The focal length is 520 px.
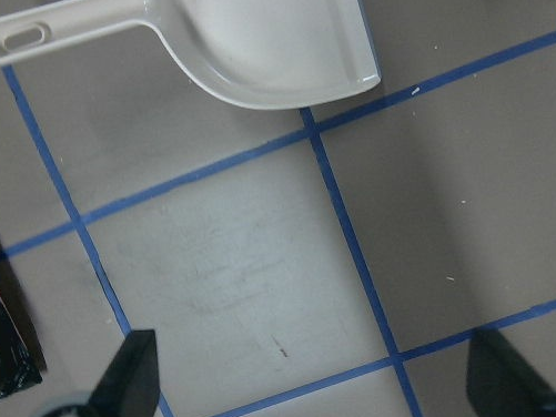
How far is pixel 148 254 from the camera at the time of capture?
19.73 inches

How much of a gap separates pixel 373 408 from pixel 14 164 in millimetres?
424

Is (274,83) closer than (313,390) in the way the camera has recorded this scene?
Yes

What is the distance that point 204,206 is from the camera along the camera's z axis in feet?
1.604

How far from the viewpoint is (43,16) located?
0.372 m

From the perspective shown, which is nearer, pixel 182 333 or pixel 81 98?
pixel 81 98

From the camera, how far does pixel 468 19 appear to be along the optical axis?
446 mm

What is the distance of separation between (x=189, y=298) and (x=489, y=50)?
1.175 ft

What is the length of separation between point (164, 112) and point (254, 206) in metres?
0.119

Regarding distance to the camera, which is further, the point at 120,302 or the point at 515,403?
the point at 120,302

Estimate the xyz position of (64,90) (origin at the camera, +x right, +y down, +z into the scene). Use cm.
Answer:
(-19.4, -10.7, 47.0)

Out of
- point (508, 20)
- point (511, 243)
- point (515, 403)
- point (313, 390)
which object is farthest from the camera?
point (313, 390)

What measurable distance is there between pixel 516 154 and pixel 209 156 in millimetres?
279

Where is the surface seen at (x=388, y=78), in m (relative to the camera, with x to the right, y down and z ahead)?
(0.098, -0.115, 0.459)

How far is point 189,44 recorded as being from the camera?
446 millimetres

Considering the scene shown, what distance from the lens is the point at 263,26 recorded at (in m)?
0.449

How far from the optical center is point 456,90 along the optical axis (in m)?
0.459

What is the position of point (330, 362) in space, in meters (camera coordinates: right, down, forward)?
(0.052, 0.153, 0.519)

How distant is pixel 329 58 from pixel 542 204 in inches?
9.35

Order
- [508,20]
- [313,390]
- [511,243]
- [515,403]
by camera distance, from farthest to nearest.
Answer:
[313,390]
[511,243]
[508,20]
[515,403]

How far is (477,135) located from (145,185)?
30.7 cm

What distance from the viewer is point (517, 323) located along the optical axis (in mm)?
503

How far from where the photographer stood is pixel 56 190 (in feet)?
1.610
